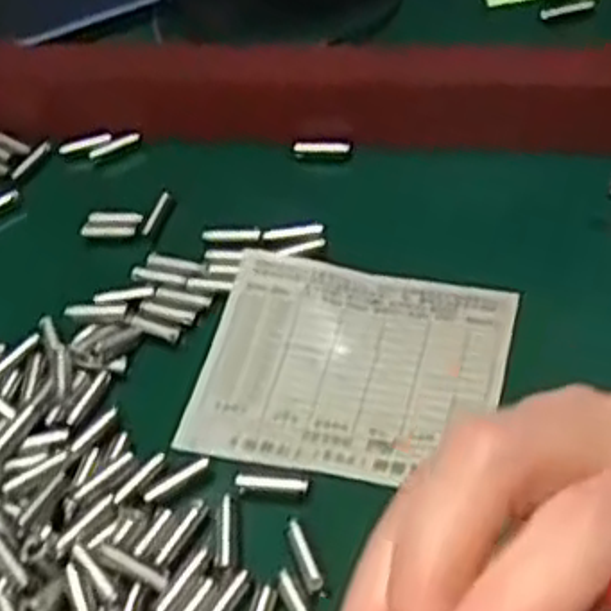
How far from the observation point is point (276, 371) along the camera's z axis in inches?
15.29

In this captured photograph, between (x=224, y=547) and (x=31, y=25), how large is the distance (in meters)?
0.384

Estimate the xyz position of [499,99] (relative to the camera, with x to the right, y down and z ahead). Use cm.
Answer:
(8.0, -8.5, 42.8)

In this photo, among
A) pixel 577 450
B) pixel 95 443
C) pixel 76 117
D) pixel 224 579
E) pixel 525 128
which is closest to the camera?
pixel 577 450

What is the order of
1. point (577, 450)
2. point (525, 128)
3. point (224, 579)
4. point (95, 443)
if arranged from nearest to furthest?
point (577, 450) → point (224, 579) → point (95, 443) → point (525, 128)

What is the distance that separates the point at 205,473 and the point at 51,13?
1.136 feet

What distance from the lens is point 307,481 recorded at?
355mm

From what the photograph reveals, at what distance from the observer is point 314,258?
0.414m

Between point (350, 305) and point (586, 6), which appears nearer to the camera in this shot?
point (350, 305)

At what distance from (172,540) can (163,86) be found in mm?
215

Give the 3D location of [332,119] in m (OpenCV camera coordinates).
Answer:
(0.012, -0.083, 0.463)

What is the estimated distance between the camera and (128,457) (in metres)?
0.364

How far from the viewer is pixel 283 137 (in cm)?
47.3

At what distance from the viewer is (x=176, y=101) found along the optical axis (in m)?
0.473

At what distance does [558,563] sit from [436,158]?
299 millimetres

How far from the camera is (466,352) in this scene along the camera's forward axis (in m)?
0.383

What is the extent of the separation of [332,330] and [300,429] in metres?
0.044

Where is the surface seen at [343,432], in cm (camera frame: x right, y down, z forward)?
(1.3, 4.4, 36.9)

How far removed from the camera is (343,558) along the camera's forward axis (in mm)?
339

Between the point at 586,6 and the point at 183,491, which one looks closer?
the point at 183,491

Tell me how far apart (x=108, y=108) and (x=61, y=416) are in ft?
0.542

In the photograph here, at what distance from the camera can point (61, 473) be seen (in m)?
0.364

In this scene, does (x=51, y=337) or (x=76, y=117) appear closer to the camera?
(x=51, y=337)
